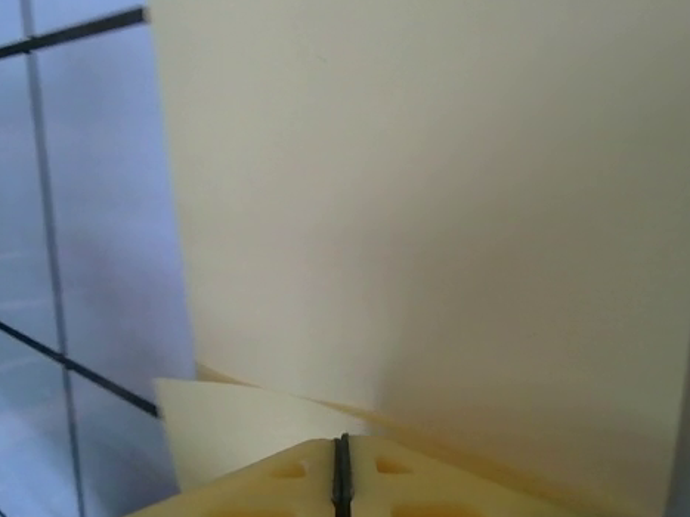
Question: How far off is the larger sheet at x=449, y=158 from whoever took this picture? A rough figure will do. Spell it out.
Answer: Three inches

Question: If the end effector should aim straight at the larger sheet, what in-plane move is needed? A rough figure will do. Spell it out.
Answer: Right one inch; up two inches

